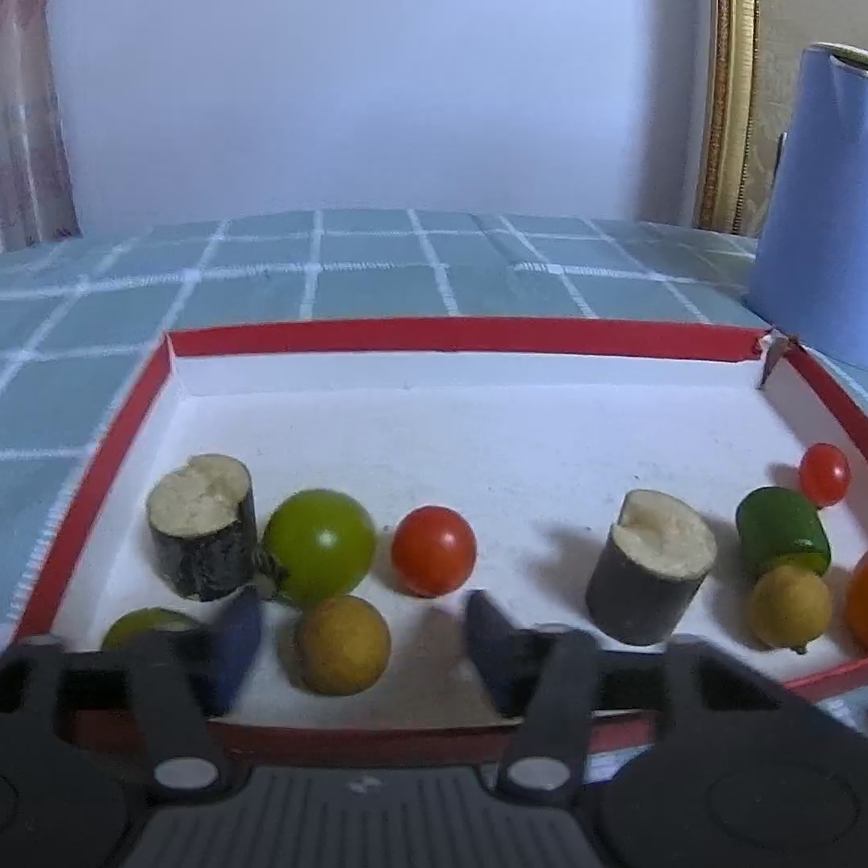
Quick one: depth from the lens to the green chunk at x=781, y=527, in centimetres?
Close to 16.8 cm.
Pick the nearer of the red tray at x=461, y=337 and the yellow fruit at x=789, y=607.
The closer one is the yellow fruit.
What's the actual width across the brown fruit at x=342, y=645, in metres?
Probably around 0.025 m.
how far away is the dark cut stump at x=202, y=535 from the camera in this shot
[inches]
Estimated at 6.6 in.
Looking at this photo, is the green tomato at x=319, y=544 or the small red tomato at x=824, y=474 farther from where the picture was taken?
the small red tomato
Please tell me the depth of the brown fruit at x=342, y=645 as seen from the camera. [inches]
Estimated at 5.7 in.
